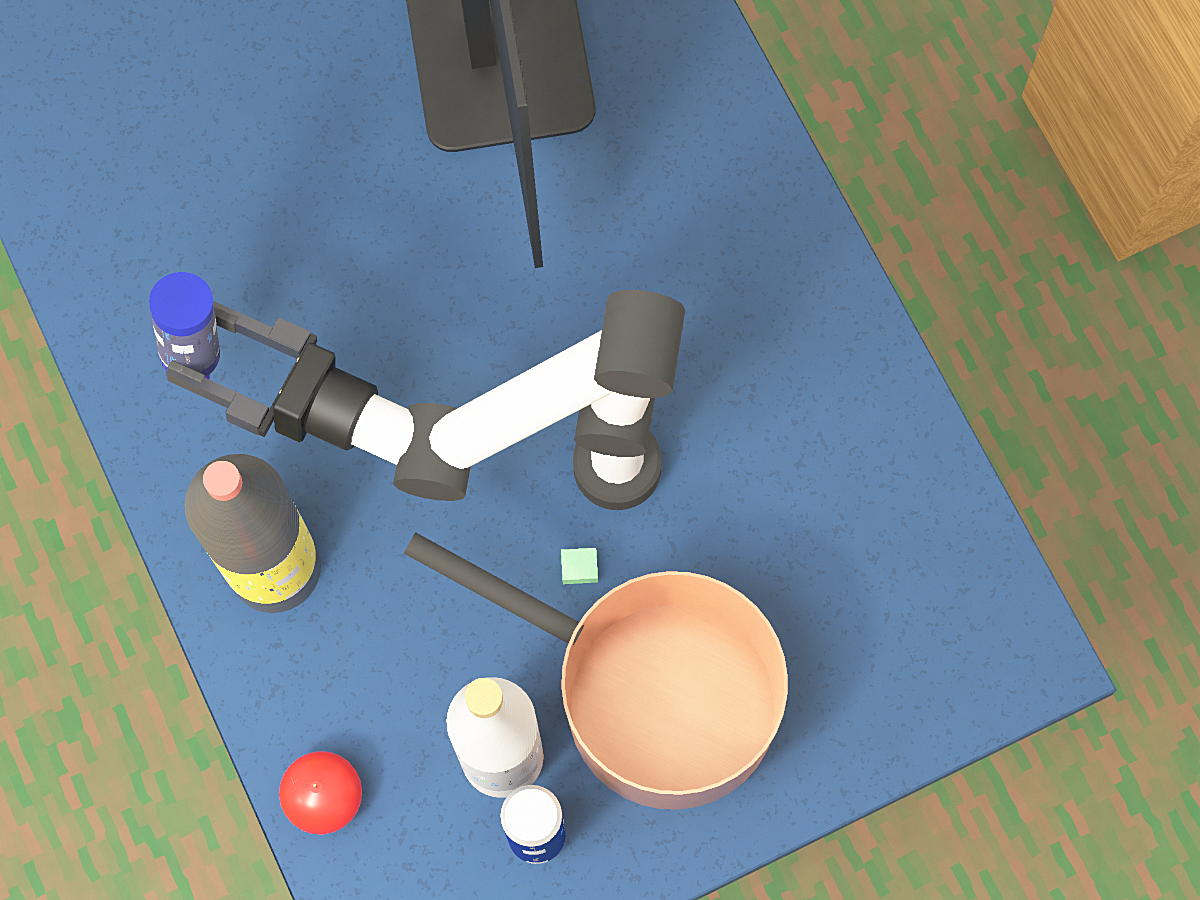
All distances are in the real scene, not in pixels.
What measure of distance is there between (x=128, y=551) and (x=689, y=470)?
1.20m

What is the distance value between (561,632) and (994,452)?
128.3 centimetres

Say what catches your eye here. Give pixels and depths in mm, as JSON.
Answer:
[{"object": "bottle", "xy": [495, 736], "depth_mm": 2017}, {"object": "can", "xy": [533, 824], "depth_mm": 2088}]

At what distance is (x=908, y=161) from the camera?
3.42 metres

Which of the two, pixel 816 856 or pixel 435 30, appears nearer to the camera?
pixel 435 30

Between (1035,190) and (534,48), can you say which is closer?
(534,48)

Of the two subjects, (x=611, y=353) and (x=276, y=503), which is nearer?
(x=611, y=353)

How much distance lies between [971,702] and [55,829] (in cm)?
142.1

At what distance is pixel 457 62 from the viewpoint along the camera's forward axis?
242.8 cm

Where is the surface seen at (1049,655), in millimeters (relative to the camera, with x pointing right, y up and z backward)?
(419, -192, -2260)

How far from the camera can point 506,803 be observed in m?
2.09

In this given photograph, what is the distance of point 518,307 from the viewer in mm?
2364

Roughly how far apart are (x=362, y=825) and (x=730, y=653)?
0.38 m

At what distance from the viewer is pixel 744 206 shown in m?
2.39

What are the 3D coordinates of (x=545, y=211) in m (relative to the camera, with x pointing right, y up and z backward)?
(-0.054, 0.235, -2.392)

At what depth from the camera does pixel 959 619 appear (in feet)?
7.45

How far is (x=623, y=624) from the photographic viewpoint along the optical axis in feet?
7.45

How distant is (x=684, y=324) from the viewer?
2357 millimetres
